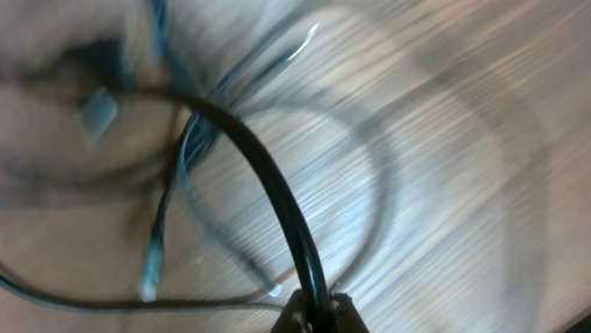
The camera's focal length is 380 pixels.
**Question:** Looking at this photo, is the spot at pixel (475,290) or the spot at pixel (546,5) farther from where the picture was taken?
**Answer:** the spot at pixel (475,290)

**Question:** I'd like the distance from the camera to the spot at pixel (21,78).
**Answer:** roughly 8.0 inches

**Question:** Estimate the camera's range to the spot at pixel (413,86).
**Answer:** roughly 9.6 inches

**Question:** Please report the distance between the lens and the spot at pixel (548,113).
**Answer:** roughly 10.6 inches

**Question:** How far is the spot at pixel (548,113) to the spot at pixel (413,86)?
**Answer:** roughly 4.5 inches

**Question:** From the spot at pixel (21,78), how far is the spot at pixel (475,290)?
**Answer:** roughly 13.5 inches

